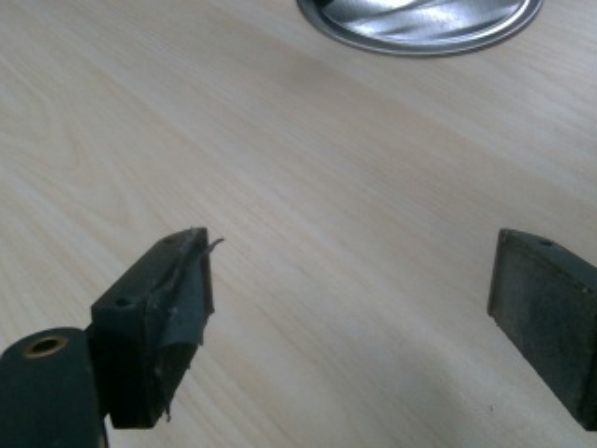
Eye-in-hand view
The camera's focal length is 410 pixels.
- How far does the spot at column 271, row 344 lie from the point of view of this shot? [cm]
- approx. 14.1 cm
- Looking at this photo, what's the depth of the spot at column 45, row 277? [cm]
- approx. 16.5 cm
- The spot at column 584, row 196: more than 7 cm from the lens or not?
- yep
- Please verify whether the lens is less than 14 cm from the spot at column 144, row 88.
- nope
- Which is closer to where the photo was taken from, the spot at column 439, row 131 or the spot at column 23, row 66?
- the spot at column 439, row 131
- What's the z-distance of the spot at column 564, row 73 from the camera? [cm]
- approx. 19.5 cm
- how far is it the spot at column 271, row 344 to the spot at column 45, row 277
[cm]
- approx. 9.7 cm
